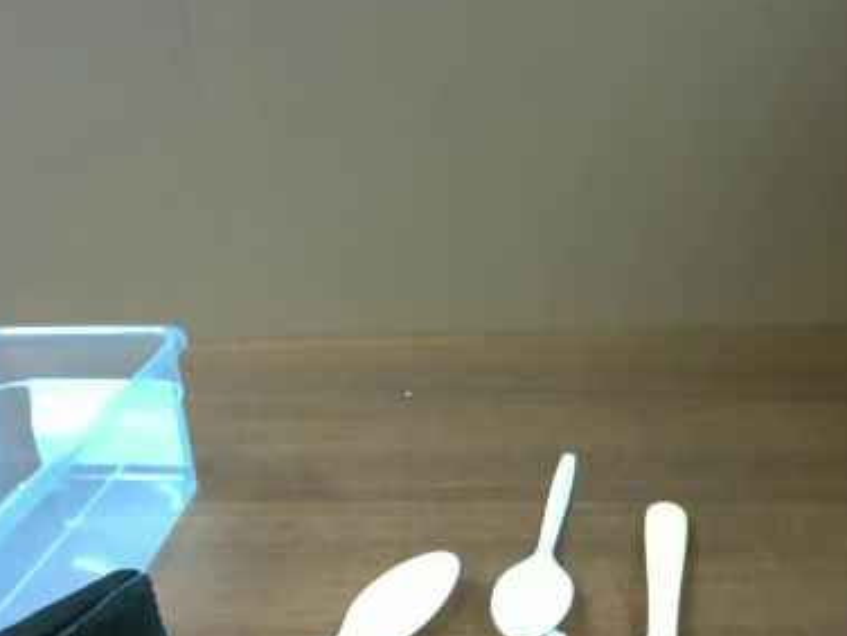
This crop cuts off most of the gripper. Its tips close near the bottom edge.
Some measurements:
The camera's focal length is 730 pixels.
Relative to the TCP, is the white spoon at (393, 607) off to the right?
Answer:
No
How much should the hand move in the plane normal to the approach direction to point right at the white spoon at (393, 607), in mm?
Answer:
Left by 58mm / down by 184mm
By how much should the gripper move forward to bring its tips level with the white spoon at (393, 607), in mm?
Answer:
188mm
